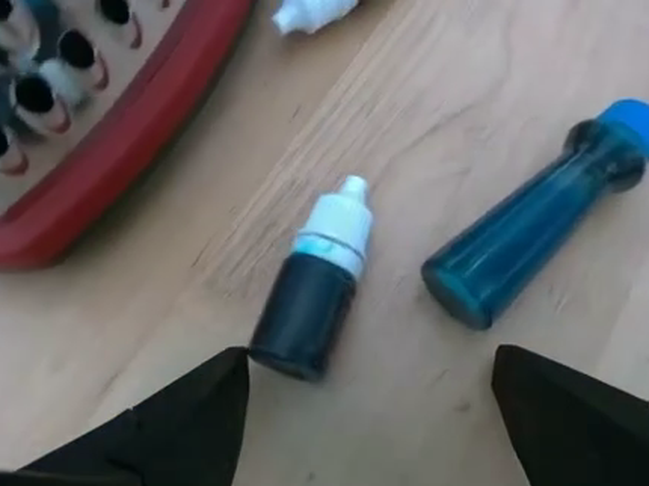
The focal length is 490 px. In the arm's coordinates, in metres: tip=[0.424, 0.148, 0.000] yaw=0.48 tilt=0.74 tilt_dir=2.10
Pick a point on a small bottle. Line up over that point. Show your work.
Small bottle: pixel (313, 292)
Where the gripper would land: (369, 366)
Gap right in the image ≈ -0.012 m
Gap up in the image ≈ 0.013 m
Image right, in the arm's axes = (cos(yaw), sin(yaw)) = (cos(0.48), sin(0.48)) = (0.887, 0.462)
Image up, in the arm's axes = (-sin(yaw), cos(yaw)) = (-0.462, 0.887)
Move = gap right · image right + gap up · image up = -0.012 · (0.887, 0.462) + 0.013 · (-0.462, 0.887) = (-0.017, 0.006) m
Goal = tip + move = (0.424, 0.148) + (-0.017, 0.006) = (0.407, 0.154) m
Length of the move = √((-0.017)² + 0.006²) = 0.018 m
Lined up before the move (within 0.02 m)? 0.018 < 0.02, so yes
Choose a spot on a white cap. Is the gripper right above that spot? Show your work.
White cap: pixel (332, 236)
Where the gripper would land: (369, 366)
Gap right in the image ≈ -0.008 m
Gap up in the image ≈ 0.026 m
Image right, in the arm's axes = (cos(yaw), sin(yaw)) = (cos(0.48), sin(0.48)) = (0.887, 0.462)
Image up, in the arm's axes = (-sin(yaw), cos(yaw)) = (-0.462, 0.887)
Move = gap right · image right + gap up · image up = -0.008 · (0.887, 0.462) + 0.026 · (-0.462, 0.887) = (-0.019, 0.019) m
Goal = tip + move = (0.424, 0.148) + (-0.019, 0.019) = (0.405, 0.167) m
Length of the move = √((-0.019)² + 0.019²) = 0.027 m
Lined up (within 0.02 m)? 0.027 ≥ 0.02, so no
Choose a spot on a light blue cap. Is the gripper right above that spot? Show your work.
Light blue cap: pixel (631, 112)
Where the gripper would land: (369, 366)
Gap right in the image ≈ 0.061 m
Gap up in the image ≈ 0.053 m
Image right, in the arm's axes = (cos(yaw), sin(yaw)) = (cos(0.48), sin(0.48)) = (0.887, 0.462)
Image up, in the arm's axes = (-sin(yaw), cos(yaw)) = (-0.462, 0.887)
Move = gap right · image right + gap up · image up = 0.061 · (0.887, 0.462) + 0.053 · (-0.462, 0.887) = (0.030, 0.075) m
Goal = tip + move = (0.424, 0.148) + (0.030, 0.075) = (0.454, 0.223) m
Length of the move = √(0.030² + 0.075²) = 0.081 m
Lined up (within 0.02 m)? 0.081 ≥ 0.02, so no
